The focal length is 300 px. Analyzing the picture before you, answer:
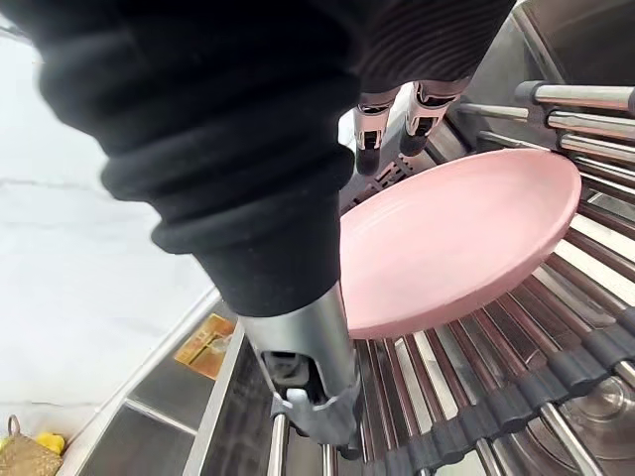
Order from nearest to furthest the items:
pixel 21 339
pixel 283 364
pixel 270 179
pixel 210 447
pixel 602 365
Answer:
pixel 270 179 → pixel 283 364 → pixel 602 365 → pixel 210 447 → pixel 21 339

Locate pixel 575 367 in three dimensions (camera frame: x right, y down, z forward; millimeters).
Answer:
(108, 47, 121)

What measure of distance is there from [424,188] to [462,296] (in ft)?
0.511

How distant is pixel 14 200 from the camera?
1.419 feet

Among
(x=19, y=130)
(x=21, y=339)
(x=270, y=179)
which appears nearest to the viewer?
(x=270, y=179)

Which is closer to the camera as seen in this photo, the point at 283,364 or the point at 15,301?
the point at 283,364

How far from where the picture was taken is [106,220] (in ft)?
1.487

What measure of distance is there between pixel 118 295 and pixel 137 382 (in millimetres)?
146

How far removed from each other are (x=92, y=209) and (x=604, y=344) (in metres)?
0.561

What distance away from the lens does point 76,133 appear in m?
0.403

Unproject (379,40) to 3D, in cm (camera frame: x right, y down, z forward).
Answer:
(1.4, -4.3, 6.1)

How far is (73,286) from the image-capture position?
19.45 inches

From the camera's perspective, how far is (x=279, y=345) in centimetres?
6.9

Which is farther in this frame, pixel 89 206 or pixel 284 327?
pixel 89 206

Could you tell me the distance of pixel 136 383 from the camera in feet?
1.577

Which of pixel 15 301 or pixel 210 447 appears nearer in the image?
pixel 210 447

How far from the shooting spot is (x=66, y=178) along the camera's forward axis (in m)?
0.425

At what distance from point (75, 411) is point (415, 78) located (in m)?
0.814

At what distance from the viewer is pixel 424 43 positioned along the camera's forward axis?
0.063 meters

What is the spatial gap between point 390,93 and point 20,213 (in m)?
0.574

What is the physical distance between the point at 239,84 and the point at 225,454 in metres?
0.250

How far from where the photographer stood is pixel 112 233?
18.17 inches

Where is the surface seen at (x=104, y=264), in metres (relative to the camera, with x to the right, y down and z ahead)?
(-0.331, 0.021, 0.480)
